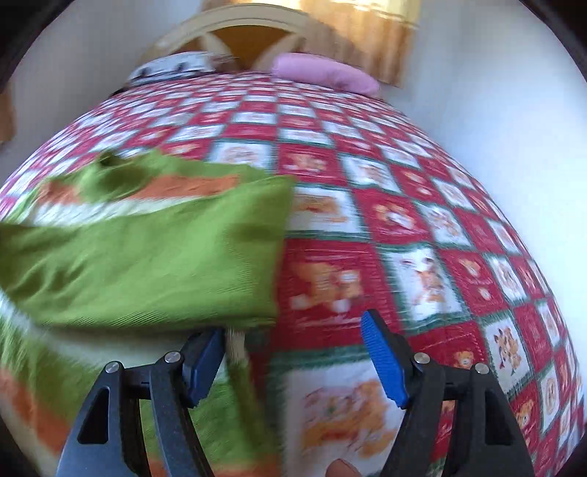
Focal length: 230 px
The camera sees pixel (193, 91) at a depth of 564 mm.
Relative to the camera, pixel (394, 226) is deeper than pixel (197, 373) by 158 mm.
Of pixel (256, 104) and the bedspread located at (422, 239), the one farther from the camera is pixel (256, 104).
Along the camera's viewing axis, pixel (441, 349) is 129 mm out.
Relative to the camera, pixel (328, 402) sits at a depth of 101 mm.
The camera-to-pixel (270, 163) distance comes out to 263 mm.
